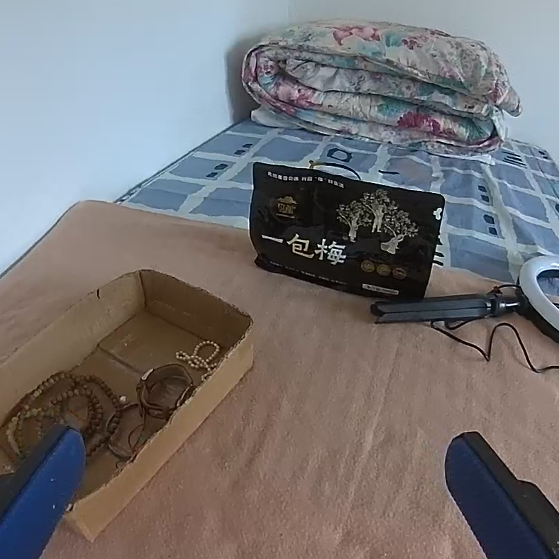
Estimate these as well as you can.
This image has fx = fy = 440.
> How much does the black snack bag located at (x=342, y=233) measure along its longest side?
approximately 23.7 cm
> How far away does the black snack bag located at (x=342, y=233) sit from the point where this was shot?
approximately 52.0 cm
